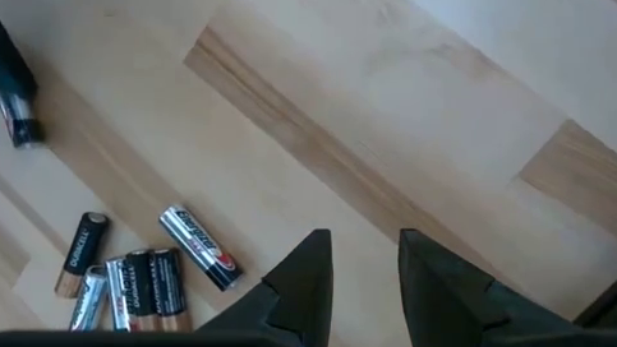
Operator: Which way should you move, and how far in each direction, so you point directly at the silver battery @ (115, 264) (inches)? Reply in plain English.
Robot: 4.7 inches to the left and 2.4 inches down should do it.
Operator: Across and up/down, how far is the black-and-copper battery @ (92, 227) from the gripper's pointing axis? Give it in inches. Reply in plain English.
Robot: The sideways and vertical offset from the gripper's axis to the black-and-copper battery @ (92, 227) is 5.2 inches to the left and 1.8 inches down.
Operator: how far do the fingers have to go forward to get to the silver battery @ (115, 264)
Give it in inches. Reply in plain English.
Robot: Close to 3.6 inches.
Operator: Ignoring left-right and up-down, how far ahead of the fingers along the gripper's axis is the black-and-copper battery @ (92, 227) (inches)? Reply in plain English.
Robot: 3.9 inches along the approach axis.
